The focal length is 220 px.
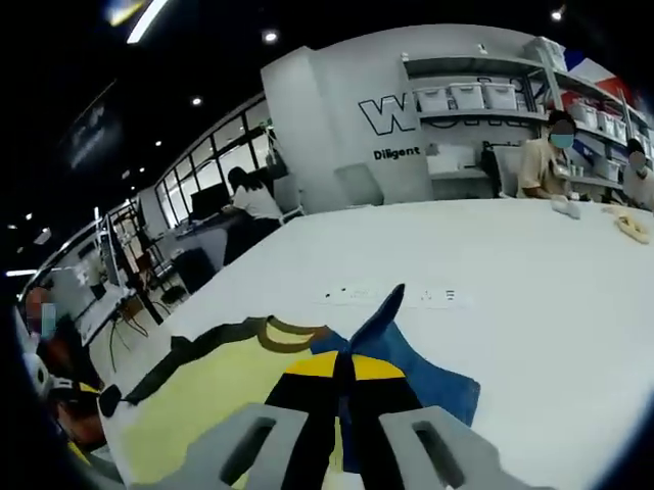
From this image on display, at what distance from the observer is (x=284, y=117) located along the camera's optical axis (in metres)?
2.097

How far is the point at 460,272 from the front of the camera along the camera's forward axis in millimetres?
369

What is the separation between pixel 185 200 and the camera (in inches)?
166.28

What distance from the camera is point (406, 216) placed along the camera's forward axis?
70.5 centimetres

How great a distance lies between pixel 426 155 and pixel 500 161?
0.634 metres

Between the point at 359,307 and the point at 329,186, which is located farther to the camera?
the point at 329,186

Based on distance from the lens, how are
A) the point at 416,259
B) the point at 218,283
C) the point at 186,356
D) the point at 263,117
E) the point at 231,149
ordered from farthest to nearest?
the point at 231,149 > the point at 263,117 > the point at 218,283 > the point at 416,259 > the point at 186,356

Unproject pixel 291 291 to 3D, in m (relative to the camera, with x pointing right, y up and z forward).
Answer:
(-0.103, -0.078, 0.462)

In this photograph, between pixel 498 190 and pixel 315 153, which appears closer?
pixel 498 190

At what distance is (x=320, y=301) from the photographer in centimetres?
40.5

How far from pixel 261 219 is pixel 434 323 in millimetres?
1830

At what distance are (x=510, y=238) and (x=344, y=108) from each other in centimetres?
233.7

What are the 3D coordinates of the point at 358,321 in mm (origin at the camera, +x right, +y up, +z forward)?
(31, -104, 333)

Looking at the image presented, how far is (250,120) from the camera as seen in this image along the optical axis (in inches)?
112.46

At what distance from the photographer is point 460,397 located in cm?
13.3

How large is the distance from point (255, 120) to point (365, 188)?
2460 mm

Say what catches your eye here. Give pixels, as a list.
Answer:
- blue sleeve (404, 357)

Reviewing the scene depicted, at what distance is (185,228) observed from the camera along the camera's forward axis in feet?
7.982
